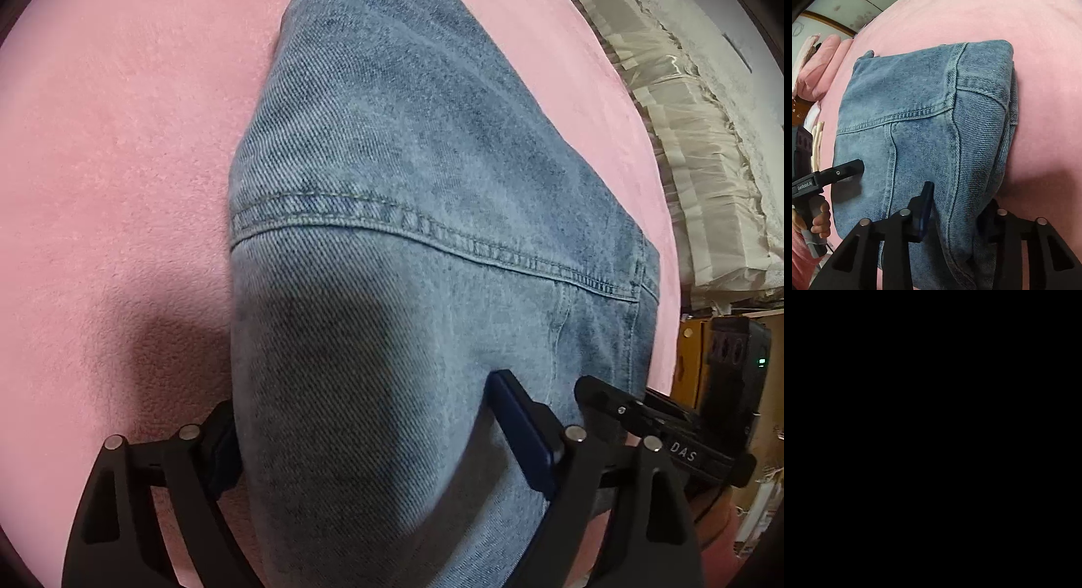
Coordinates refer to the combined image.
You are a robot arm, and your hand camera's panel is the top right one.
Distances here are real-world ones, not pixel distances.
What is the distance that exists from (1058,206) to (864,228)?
0.145 meters

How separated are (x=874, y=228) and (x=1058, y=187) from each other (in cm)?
13.8

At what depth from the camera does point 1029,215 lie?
0.275 ft

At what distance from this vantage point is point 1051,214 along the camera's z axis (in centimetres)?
7.4

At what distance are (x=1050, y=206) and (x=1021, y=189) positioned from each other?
0.034 metres

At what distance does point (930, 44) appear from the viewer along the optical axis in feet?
0.532

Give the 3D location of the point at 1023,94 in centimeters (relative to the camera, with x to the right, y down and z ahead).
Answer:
(7.6, -4.6, 9.8)

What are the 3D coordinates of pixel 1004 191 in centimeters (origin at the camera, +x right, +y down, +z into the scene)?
(5.6, 3.9, 10.0)

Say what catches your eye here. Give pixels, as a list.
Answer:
- pink sleeve (792,250)

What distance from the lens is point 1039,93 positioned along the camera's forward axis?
8.9 cm

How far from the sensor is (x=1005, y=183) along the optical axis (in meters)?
0.100

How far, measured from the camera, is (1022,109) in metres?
0.098

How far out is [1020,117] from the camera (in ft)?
0.323

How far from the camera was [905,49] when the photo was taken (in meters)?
0.187
